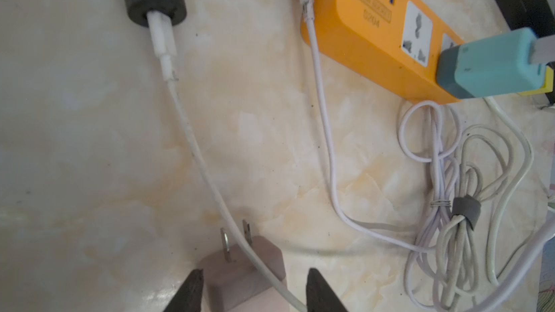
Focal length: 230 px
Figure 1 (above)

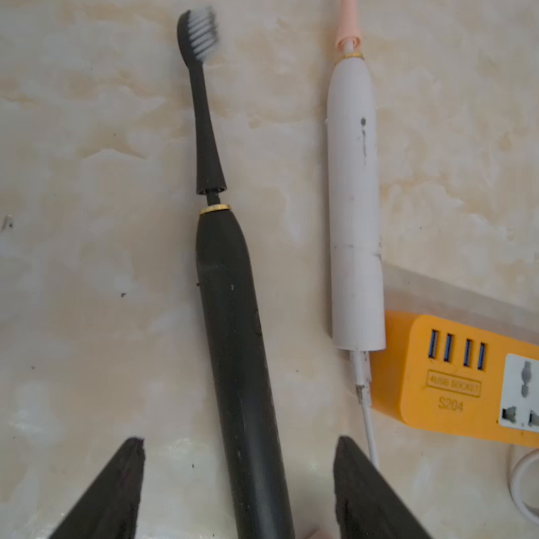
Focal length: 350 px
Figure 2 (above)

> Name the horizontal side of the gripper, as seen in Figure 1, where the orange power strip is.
right
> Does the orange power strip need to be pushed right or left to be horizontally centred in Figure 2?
left
